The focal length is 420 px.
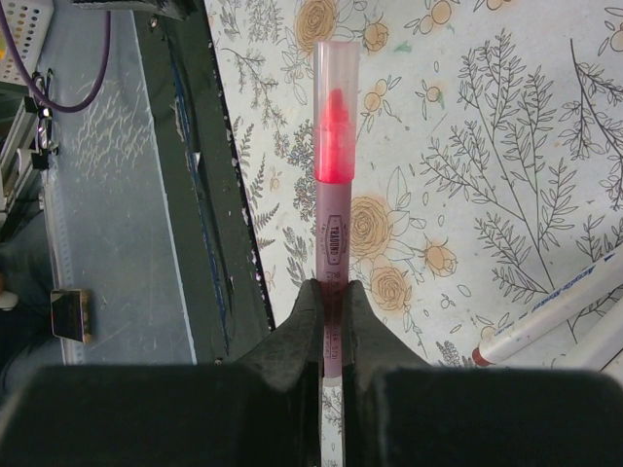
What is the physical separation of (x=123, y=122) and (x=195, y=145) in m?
0.171

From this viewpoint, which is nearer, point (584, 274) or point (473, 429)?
point (473, 429)

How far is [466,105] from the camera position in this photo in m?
0.215

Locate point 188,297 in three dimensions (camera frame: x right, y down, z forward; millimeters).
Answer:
(-120, 63, 420)

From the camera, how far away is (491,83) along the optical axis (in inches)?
8.11

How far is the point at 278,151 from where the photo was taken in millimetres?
321

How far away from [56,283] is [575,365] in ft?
2.586

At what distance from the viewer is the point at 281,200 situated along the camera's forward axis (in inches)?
12.62

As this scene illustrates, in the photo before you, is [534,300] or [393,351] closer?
[393,351]

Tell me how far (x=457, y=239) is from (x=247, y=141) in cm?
19.8

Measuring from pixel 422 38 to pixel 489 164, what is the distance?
0.272ft

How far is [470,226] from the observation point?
21.6cm

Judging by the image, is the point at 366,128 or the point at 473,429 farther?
the point at 366,128

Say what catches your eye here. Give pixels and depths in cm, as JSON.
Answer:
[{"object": "pink highlighter", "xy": [334, 224], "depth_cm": 12.9}]

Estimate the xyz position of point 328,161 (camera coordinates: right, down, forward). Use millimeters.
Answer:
(5, -20, 121)

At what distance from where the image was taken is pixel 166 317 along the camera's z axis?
0.453 m

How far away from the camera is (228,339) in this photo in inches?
14.74

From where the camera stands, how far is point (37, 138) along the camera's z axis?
72.9 centimetres
